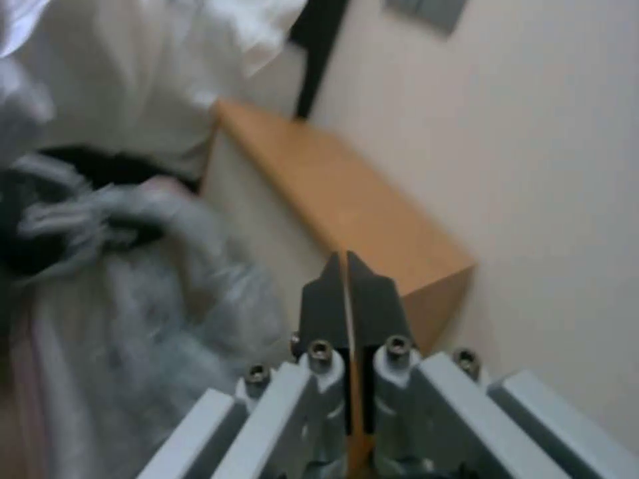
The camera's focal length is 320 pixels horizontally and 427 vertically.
what depth is point 538,214 at
Measure in mm. Number only.
528
What's the as-the-crow-flies distance from point 470,47 to point 538,214? Measure in mm. Number only.
250
is point 431,132 behind point 146,66 depth-wise
yep
Guess how far point 618,203 is from the lens. Measure in mm. Number only.
465
Estimate the camera's range to point 470,47. Measure in mm. Number only.
579
How far is point 329,154 from where the picture was taken? Measure in mm. Number only.
624
Depth of point 287,138 from the viewer? Measure in mm. Number only.
570
Estimate the real-world distance between point 618,203 and point 329,154. Measure in mm. Number only.
451
